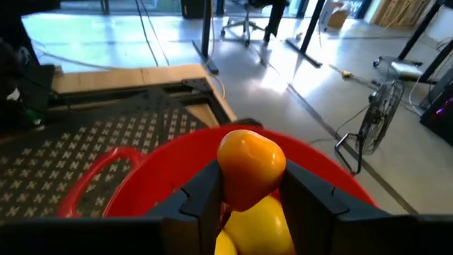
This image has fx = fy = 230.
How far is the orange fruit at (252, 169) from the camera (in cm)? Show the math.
True size ≈ 3.0 cm
Edge pixels: (246, 130), (258, 201)
Size in the image = √((258 − 246)² + (201 − 130)²) = 72 px
Distance = focal length × true size ÷ size in the image = 230 × 3.0 ÷ 72 = 9.6 cm
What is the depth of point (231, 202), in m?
0.097
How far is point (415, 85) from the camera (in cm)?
271.2
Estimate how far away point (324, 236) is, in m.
0.063
